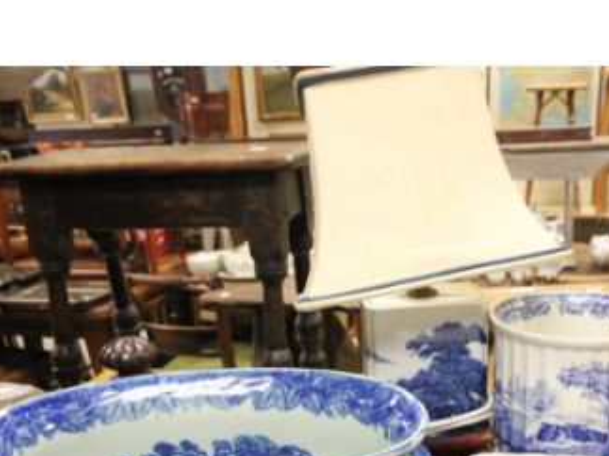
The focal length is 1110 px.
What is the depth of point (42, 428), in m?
1.113
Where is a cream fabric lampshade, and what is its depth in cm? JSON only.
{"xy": [408, 183], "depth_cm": 110.9}
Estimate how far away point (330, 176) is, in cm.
109.4
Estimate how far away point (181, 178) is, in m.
1.368
